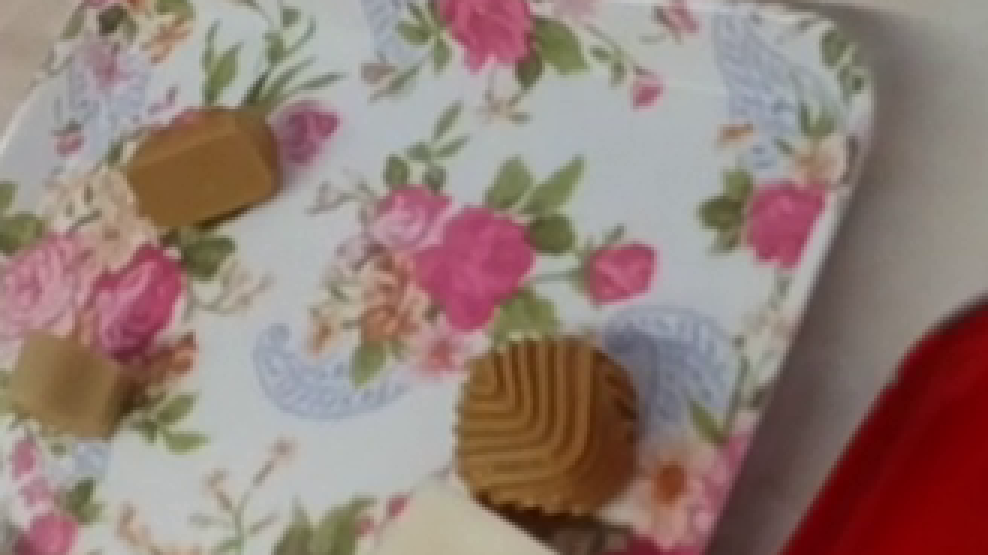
Is the tan square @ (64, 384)'s pixel x-coordinate less than half the image width?
Yes.
Of the left or right border of the picture, which does the tan square sit away from?
Right.
